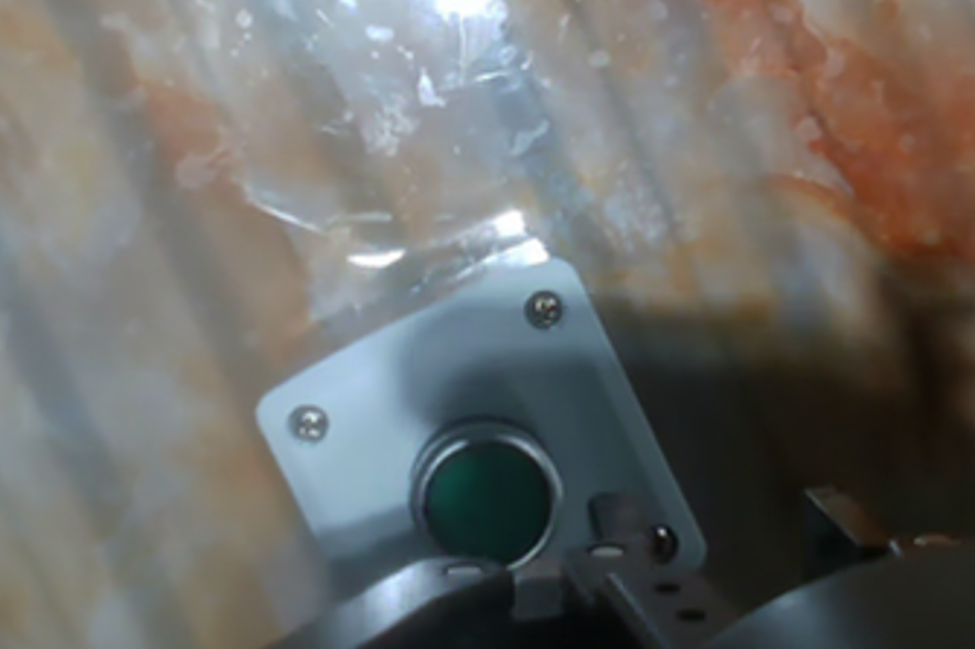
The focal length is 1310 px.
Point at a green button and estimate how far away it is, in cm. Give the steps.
Pixel: (487, 499)
Edge pixels: (426, 490), (550, 511)
Size in pixels = √((550 - 426)² + (511 - 490)²) = 126 px
Physical size ≈ 2.4 cm
Distance from the camera = focal length × physical size / size in pixels = 1310 × 2.4 / 126 = 25.0 cm
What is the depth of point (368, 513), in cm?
25.7
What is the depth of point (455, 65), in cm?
32.8
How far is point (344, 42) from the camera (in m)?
0.33
